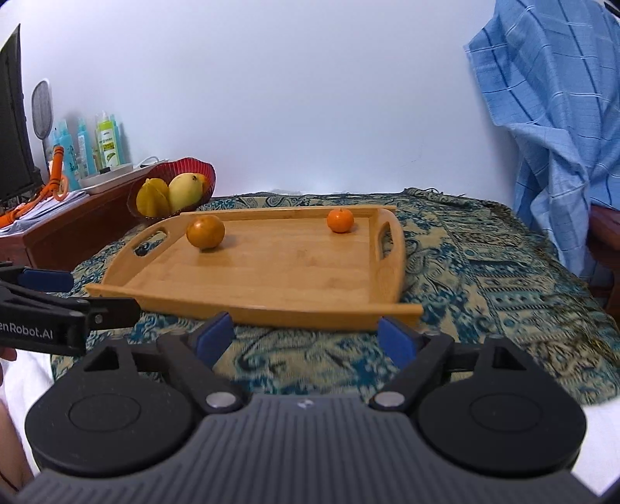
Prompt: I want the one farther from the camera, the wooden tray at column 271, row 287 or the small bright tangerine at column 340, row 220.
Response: small bright tangerine

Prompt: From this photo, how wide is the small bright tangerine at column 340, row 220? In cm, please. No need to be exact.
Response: 4

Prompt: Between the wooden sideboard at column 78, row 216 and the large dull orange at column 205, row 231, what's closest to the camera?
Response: large dull orange

